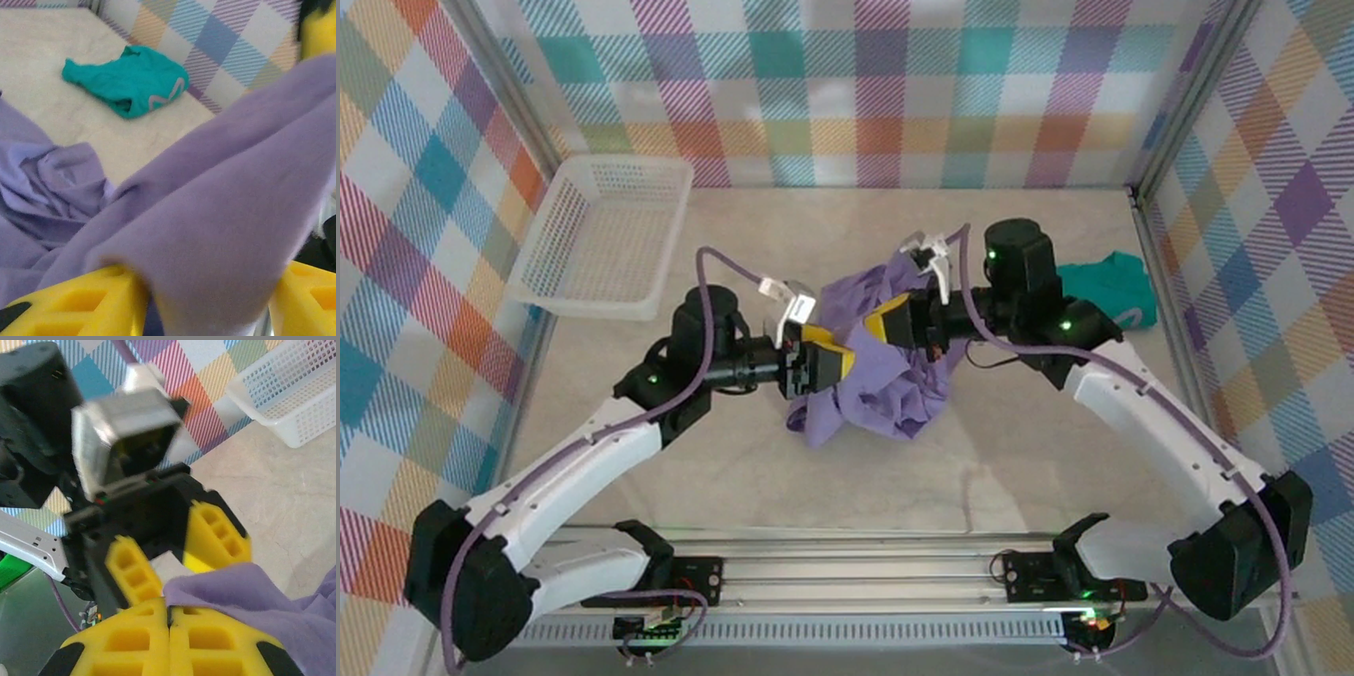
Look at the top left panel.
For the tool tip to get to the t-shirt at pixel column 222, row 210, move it 0.004 meters right, 0.030 meters up and 0.007 meters back.
